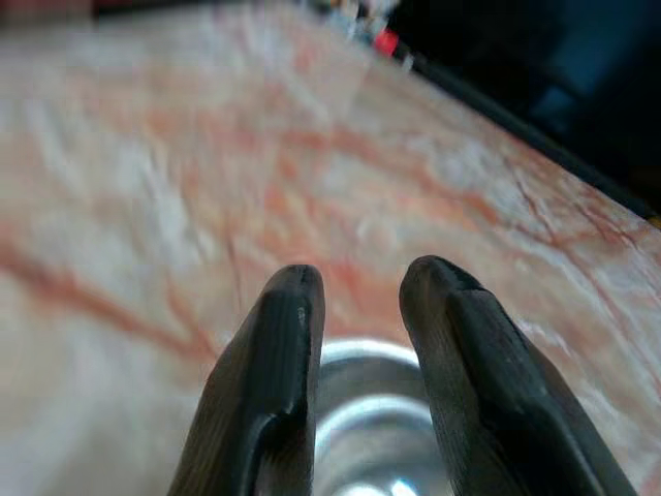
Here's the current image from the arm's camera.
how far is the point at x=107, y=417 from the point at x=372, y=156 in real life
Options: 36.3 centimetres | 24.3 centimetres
36.3 centimetres

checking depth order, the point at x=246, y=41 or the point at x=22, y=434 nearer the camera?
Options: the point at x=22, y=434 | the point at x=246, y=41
the point at x=22, y=434

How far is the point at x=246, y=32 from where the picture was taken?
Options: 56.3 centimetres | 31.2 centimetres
56.3 centimetres

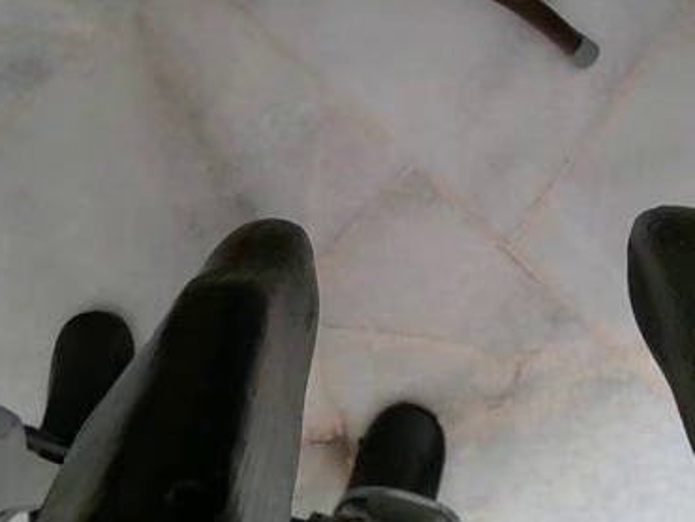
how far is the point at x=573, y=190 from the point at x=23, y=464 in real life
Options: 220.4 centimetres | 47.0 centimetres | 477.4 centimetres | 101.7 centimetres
47.0 centimetres

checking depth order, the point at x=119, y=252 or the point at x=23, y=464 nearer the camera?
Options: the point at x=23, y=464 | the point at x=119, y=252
the point at x=23, y=464

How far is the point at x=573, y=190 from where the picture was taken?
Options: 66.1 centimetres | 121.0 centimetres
66.1 centimetres

